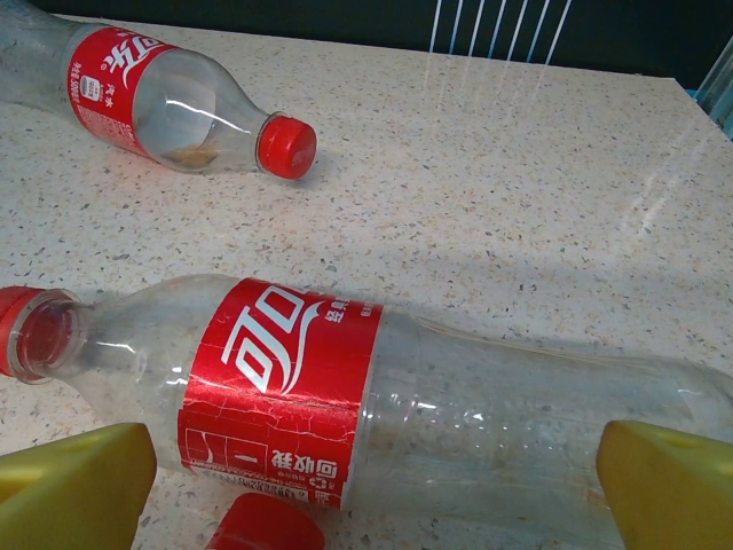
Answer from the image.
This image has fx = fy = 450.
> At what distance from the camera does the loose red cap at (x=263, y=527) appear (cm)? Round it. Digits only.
12
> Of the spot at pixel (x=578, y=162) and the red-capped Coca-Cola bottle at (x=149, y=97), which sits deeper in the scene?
spot at pixel (x=578, y=162)
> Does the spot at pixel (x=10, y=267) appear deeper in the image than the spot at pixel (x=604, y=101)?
No.
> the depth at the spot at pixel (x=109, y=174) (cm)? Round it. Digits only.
25
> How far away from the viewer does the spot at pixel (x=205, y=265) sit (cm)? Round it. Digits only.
22
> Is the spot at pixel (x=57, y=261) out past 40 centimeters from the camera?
No.
